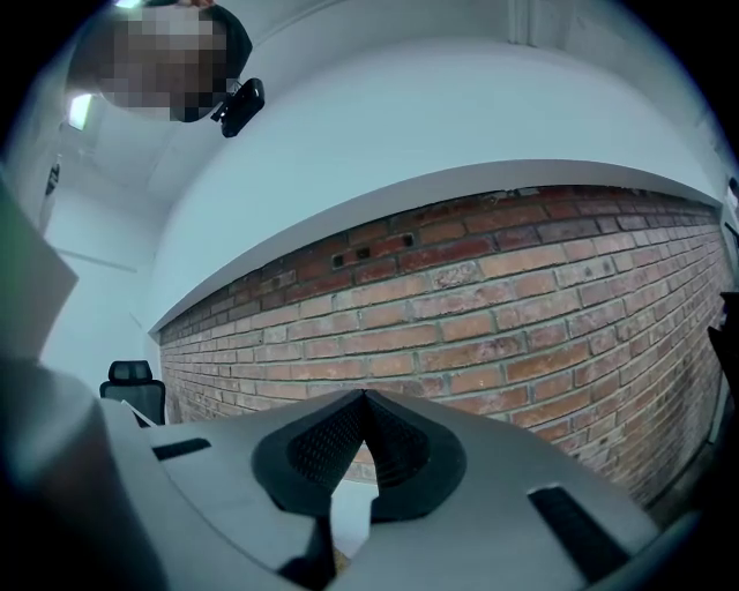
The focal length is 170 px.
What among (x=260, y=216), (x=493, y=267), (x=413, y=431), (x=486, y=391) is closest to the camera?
(x=413, y=431)

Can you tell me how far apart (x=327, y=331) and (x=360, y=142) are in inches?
19.47

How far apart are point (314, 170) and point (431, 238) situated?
0.345 meters

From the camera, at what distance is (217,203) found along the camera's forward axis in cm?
59.1

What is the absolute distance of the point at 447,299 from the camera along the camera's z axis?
0.366 m

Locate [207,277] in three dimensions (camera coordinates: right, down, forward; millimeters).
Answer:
(-577, -90, 498)

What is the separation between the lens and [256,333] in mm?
549

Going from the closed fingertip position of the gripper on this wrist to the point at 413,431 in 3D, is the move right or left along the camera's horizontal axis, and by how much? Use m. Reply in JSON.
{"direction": "right", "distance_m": 0.026}

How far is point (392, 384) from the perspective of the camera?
0.376 metres

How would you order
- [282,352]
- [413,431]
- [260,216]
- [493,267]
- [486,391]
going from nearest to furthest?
[413,431], [486,391], [493,267], [260,216], [282,352]

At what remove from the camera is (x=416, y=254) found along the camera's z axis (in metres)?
0.405

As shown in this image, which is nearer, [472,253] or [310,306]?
[472,253]

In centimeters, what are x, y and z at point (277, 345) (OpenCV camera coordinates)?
(-28.2, 13.5, 50.7)

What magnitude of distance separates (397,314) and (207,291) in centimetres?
79.7

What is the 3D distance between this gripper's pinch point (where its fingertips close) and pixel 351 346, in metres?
0.324

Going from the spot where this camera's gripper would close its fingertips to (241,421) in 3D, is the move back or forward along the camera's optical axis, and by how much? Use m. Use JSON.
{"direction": "back", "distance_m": 0.051}

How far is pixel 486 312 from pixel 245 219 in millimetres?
707

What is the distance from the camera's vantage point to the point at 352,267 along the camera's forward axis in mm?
457

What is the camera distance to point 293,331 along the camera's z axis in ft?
1.615

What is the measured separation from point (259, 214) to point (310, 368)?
46.6cm

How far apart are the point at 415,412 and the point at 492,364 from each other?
0.347m

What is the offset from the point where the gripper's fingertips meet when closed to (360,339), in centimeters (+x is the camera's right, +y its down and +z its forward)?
(-1.0, 3.8, 31.2)

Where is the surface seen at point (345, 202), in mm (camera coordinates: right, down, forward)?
(-45, -206, 330)

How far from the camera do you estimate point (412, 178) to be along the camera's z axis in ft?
0.939

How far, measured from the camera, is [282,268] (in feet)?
1.794

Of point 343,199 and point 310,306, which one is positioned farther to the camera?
point 310,306

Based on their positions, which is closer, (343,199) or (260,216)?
(343,199)
